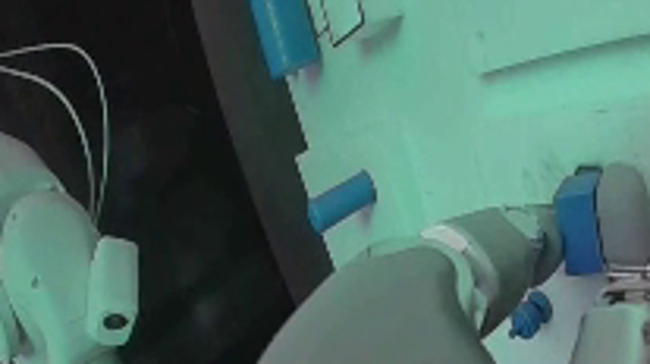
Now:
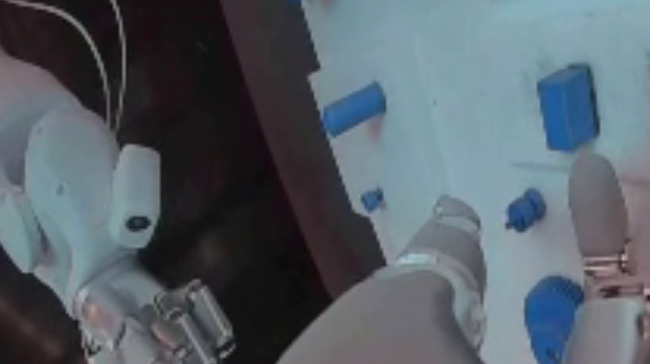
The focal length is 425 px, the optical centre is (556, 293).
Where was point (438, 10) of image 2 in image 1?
[428, 98]
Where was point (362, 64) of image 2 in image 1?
[350, 150]
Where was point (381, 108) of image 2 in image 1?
[371, 198]
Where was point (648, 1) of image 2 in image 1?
out of view
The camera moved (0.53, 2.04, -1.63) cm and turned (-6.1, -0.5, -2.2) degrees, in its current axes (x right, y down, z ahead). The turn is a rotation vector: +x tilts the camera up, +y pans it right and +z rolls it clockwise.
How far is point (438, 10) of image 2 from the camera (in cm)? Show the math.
Match in image 1: (428, 98)
Lens distortion: too large to triangulate
Depth ≈ 19.1 cm
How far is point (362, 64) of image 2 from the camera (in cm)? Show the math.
Match in image 1: (350, 150)
Lens distortion: too large to triangulate
Depth ≈ 23.7 cm
